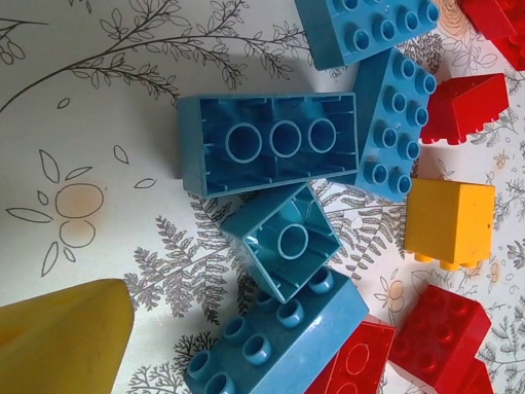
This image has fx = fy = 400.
- Between the long blue brick at pixel <241, 142> and the blue plastic brick at pixel <353, 19>, which has the larger pixel column number, counting from the image's left edge: the blue plastic brick at pixel <353, 19> or the long blue brick at pixel <241, 142>?
- the blue plastic brick
- After applying np.flipud to the image, which would appear lower, the orange-yellow brick at pixel <449, 213> or the long blue brick at pixel <241, 142>?
- the long blue brick
- Would moving the orange-yellow brick at pixel <449, 213> a bit to the right, as the camera sees it, bring it sideways closer to the blue plastic brick at pixel <353, 19>?
- no
- Measuring the gap starting at the orange-yellow brick at pixel <449, 213> and ending at the gripper, which direction would the ruler point, from the camera's view, left or right?
- left
